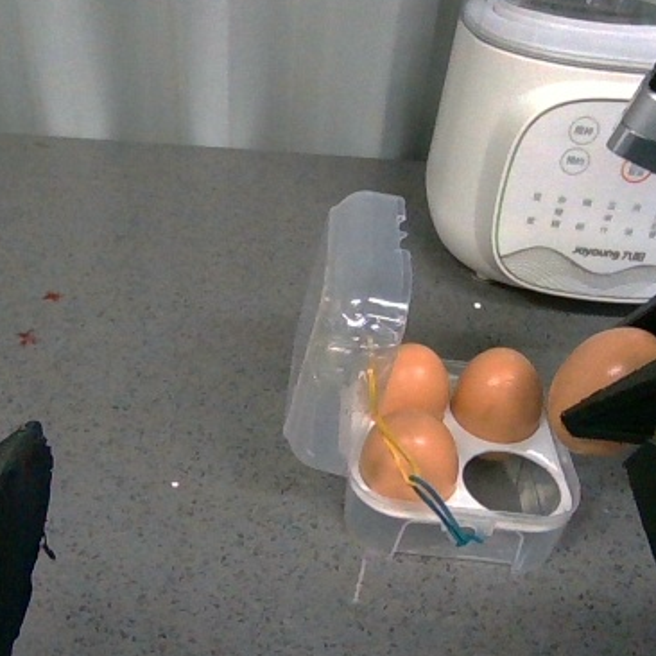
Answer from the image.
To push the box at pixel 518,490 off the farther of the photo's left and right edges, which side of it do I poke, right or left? right
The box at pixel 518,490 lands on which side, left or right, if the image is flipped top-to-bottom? right
